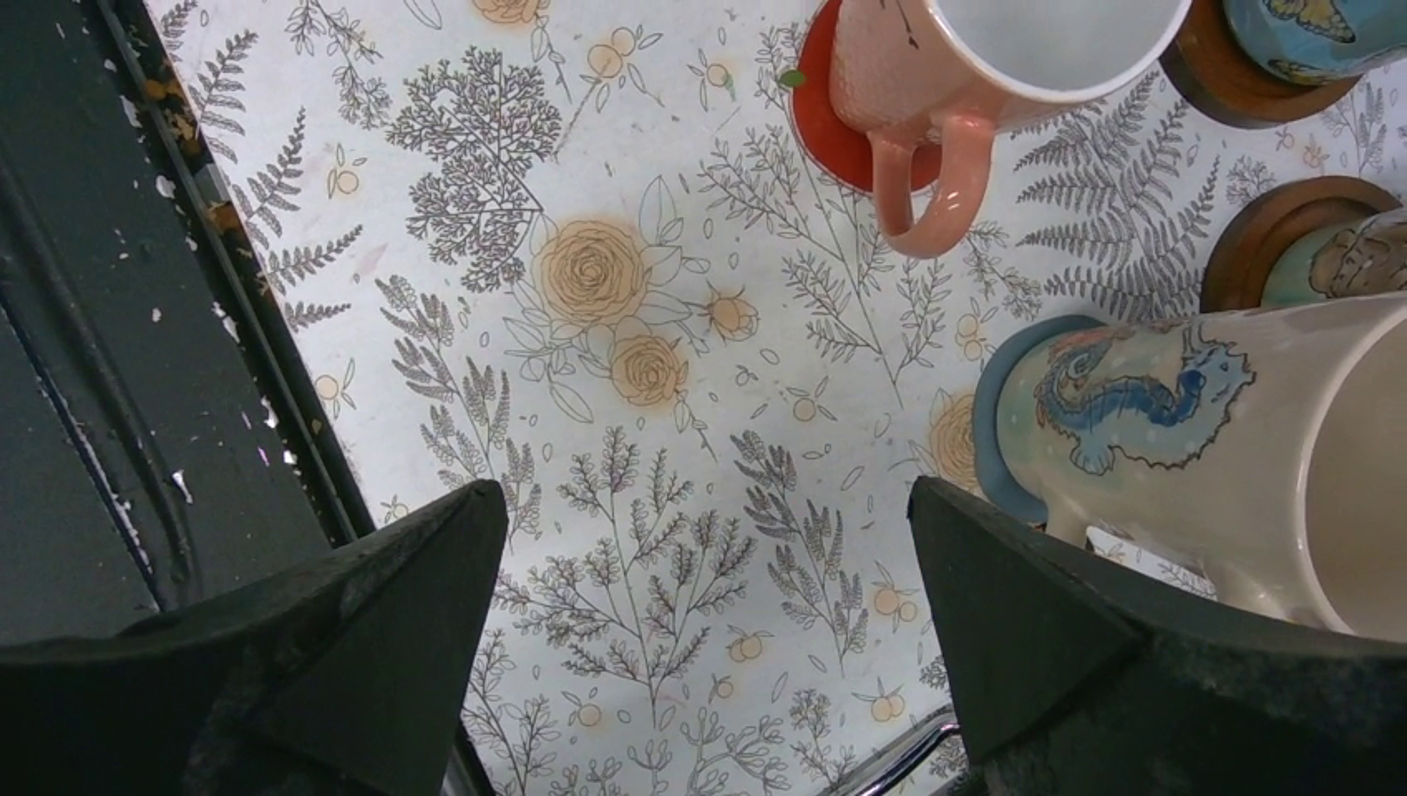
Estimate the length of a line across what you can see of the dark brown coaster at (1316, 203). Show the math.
Physical size: about 8.2 cm
Opposite edges: (1202, 291), (1360, 179)
Size in the image = sqrt((1360 - 1202)^2 + (291 - 179)^2) = 194 px
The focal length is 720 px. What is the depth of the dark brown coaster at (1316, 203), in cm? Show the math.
Depth = focal length * physical size / size in the image = 720 * 8.2 / 194 = 30.4 cm
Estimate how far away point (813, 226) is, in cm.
28.1
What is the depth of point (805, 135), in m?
0.276
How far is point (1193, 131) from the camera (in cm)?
30.5
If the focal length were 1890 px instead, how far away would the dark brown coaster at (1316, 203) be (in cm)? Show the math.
Depth = focal length * physical size / size in the image = 1890 * 8.2 / 194 = 79.9 cm
